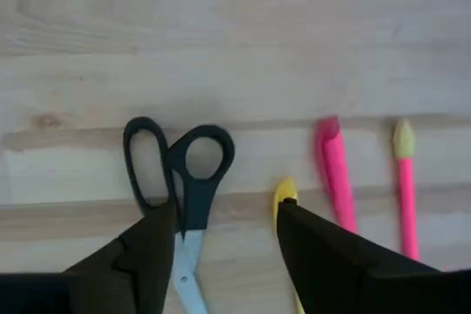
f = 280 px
To give the yellow pen at pixel x=286, y=190 more sideways clearance from the scissors, which way should the yellow pen at pixel x=286, y=190 be slid in the image, right or left?

Right

Would it be a mistake to describe the scissors as being to the left of the yellow pen at pixel x=286, y=190 in this photo?

No

